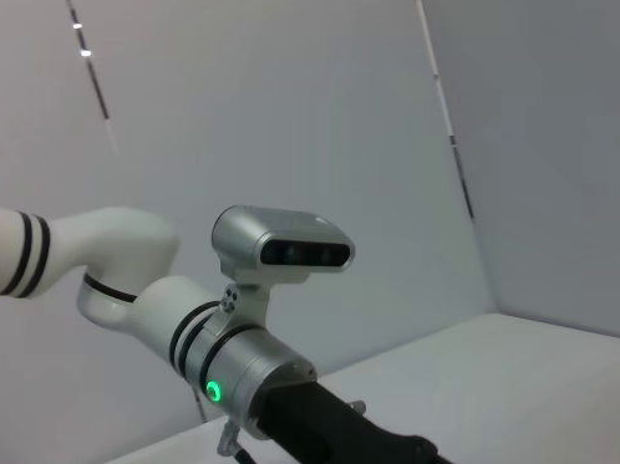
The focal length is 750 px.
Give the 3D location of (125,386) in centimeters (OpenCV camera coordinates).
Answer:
(-20.9, 17.5, 86.5)

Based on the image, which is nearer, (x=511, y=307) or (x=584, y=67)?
(x=584, y=67)

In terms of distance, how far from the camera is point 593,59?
0.673 metres

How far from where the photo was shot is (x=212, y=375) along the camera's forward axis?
503 millimetres

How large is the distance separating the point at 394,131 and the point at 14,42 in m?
0.431

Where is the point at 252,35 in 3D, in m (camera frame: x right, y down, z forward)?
(-0.065, -0.224, 0.877)

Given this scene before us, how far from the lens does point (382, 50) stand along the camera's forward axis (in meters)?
0.923

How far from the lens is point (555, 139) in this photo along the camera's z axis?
757 millimetres

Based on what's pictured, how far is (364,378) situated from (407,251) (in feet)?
0.583

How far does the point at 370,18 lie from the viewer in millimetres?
916

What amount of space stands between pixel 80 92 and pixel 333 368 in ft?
1.413

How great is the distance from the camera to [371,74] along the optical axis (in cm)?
92.0

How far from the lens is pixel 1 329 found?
82.6 centimetres

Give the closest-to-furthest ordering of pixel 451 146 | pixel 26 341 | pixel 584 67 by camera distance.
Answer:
pixel 584 67, pixel 26 341, pixel 451 146

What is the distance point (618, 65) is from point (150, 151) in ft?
1.610

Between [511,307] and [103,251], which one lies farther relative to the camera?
[511,307]

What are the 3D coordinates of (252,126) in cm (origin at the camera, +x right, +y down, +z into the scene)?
(-6.7, -12.2, 88.3)

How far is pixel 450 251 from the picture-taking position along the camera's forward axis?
0.965 m

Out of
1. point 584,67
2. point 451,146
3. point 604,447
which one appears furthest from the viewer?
point 451,146

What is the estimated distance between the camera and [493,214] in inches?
36.09

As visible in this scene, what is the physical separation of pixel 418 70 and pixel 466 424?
0.465m

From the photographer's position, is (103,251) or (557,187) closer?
(103,251)

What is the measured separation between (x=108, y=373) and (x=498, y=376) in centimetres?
43.0
